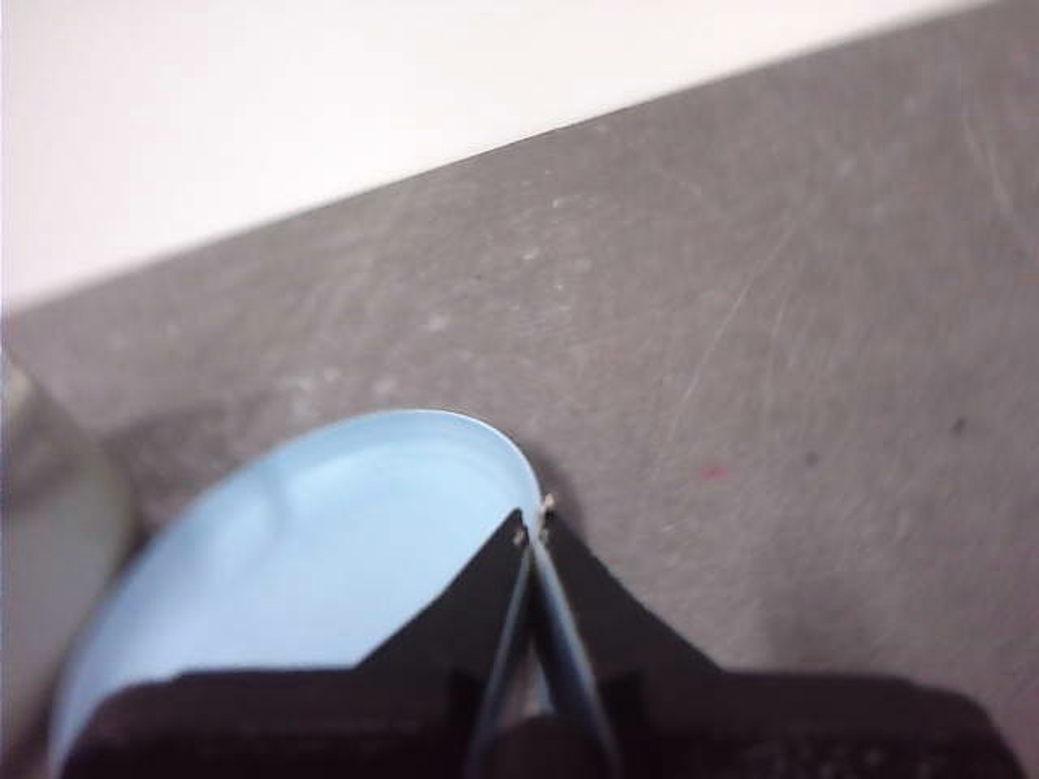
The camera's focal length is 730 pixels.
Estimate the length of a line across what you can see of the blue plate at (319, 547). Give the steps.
Physical span ≈ 20.0 cm
Edge pixels: (58, 701), (512, 445)
Span in pixels = √((512 - 58)² + (701 - 445)²) = 521 px
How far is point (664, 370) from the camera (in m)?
0.354
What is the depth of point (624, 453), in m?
0.318
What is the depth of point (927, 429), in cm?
27.3
